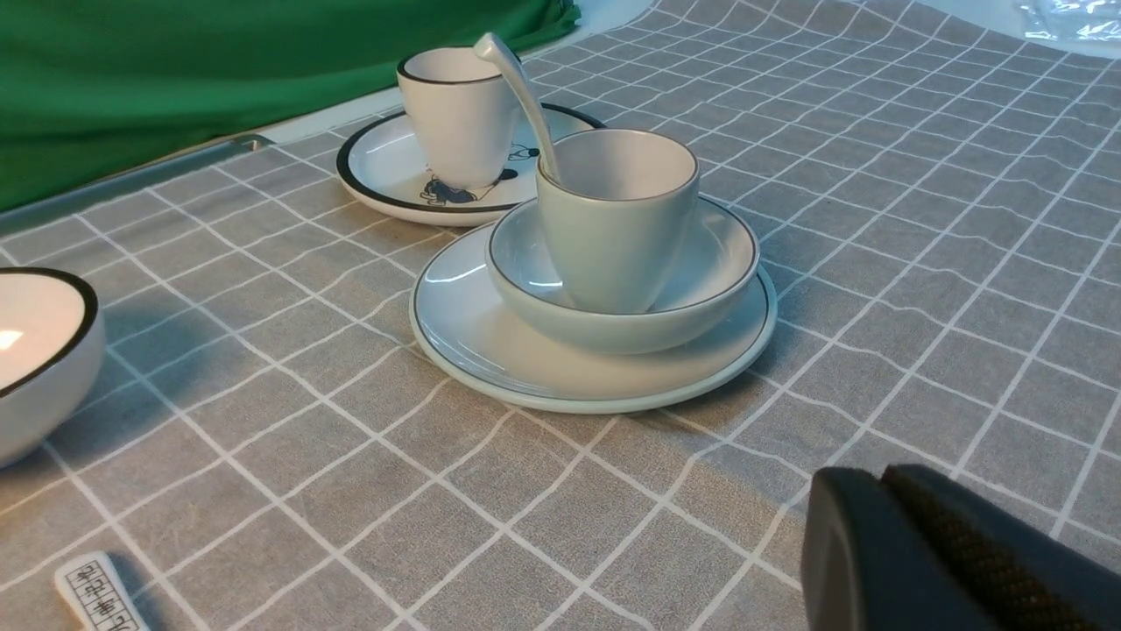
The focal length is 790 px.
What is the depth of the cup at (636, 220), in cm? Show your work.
Actual size ≈ 6.7 cm
Endpoints: (542, 220), (692, 220)
Size in the image = 692 − 542 = 150 px
Depth = focal length × actual size / size in the image = 790 × 6.7 / 150 = 35.3 cm
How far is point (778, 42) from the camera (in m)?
0.806
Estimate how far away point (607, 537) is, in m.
0.296
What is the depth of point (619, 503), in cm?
31.0
